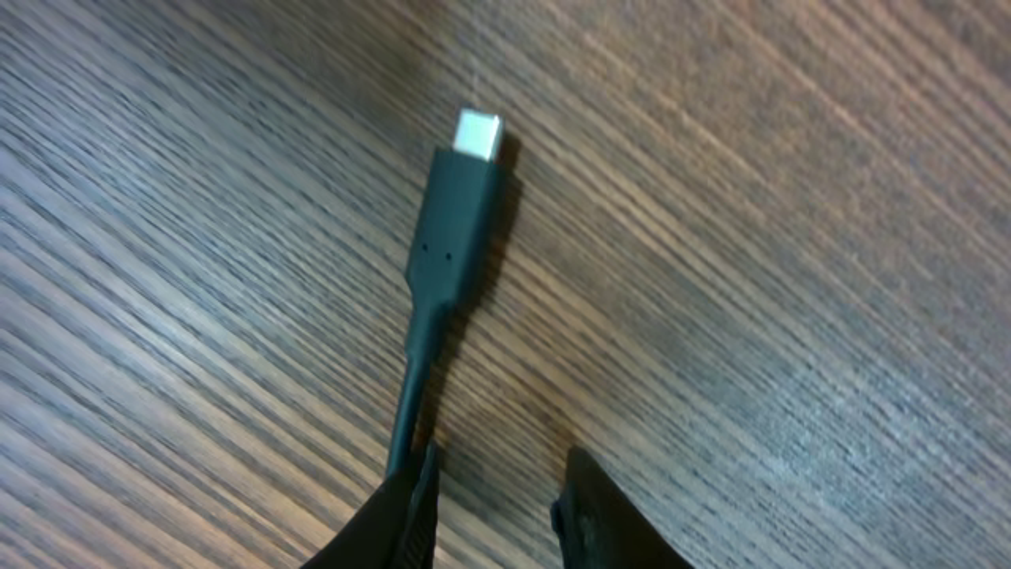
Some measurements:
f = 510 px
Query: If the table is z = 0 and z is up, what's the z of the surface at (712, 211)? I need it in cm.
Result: 0.0 cm.
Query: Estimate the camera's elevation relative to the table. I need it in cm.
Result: 8.6 cm.
